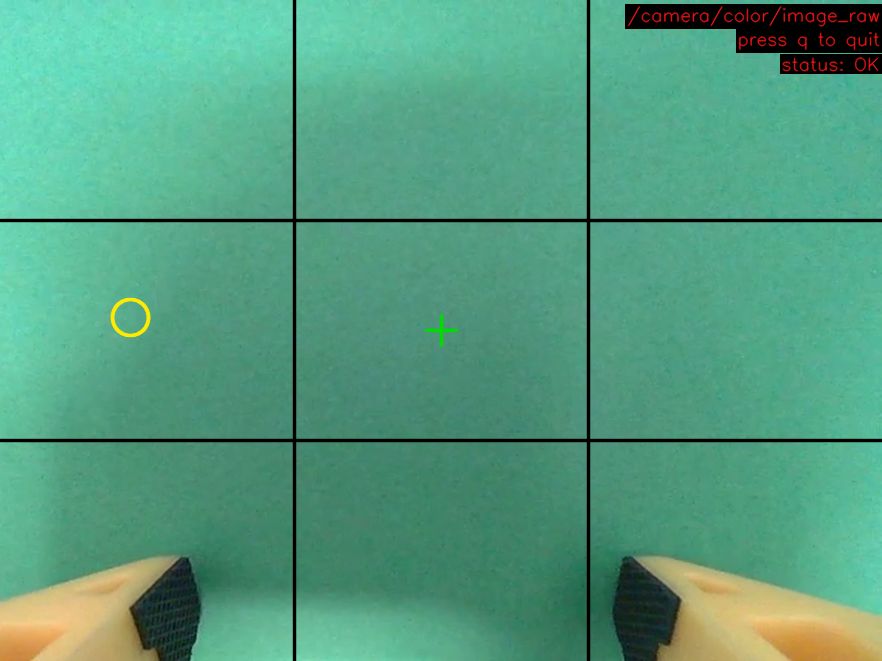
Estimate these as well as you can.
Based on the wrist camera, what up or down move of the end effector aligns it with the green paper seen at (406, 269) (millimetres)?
Around 47 mm up, I think.
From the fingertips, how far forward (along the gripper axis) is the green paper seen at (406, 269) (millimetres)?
About 16 mm along the axis.
